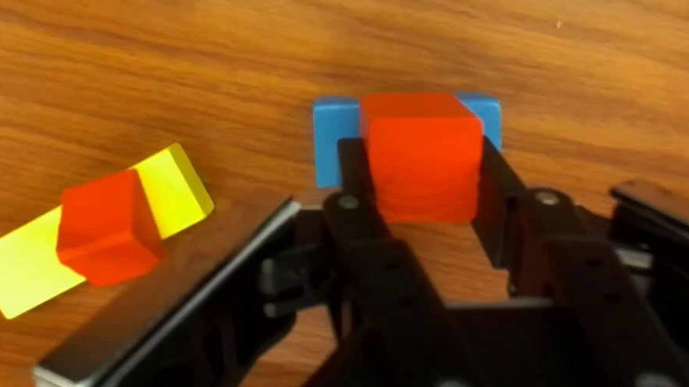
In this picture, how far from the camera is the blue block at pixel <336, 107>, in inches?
7.0 inches
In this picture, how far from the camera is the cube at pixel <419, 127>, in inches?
5.7 inches
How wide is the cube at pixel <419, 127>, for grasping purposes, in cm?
2.9 centimetres
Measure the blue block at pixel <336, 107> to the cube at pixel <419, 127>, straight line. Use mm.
39 millimetres
